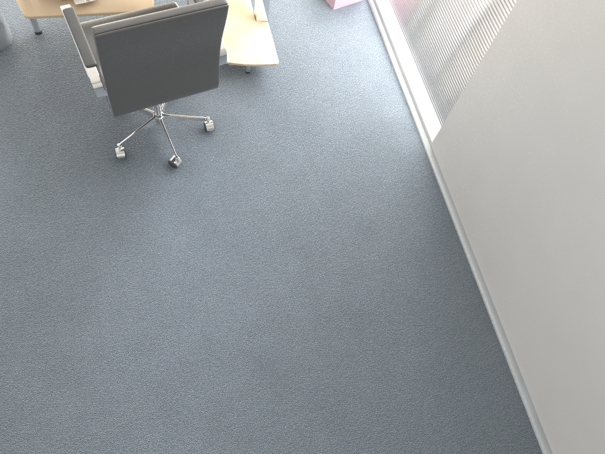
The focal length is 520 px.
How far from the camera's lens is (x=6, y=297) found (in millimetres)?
2356

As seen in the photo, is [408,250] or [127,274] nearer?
[127,274]

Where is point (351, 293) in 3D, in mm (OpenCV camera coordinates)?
(241, 328, 2589)

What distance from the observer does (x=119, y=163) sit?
2.74 metres

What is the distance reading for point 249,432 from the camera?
224cm

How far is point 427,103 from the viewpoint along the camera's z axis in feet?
10.3

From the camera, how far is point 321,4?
3.48 meters

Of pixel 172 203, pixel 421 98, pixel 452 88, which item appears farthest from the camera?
pixel 421 98

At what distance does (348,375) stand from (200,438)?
2.31ft

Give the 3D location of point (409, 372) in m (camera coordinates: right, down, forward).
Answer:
(0.50, 0.68, 2.45)

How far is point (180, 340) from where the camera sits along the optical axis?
2375 millimetres

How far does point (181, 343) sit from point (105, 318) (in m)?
0.36

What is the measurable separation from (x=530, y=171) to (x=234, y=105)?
1.64 meters

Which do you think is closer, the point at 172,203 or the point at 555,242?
the point at 555,242

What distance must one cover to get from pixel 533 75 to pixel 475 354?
130 cm

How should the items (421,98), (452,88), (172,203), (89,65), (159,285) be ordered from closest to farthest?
(89,65) → (159,285) → (172,203) → (452,88) → (421,98)

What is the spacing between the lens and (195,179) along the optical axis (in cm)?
276

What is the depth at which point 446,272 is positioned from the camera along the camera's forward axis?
8.91 feet

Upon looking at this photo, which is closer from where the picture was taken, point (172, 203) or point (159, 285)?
point (159, 285)

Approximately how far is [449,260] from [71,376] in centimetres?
189

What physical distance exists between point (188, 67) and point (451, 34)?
1.45 m

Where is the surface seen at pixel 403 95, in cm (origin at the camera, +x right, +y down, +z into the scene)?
(62, -81, 322)

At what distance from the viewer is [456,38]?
9.02 feet
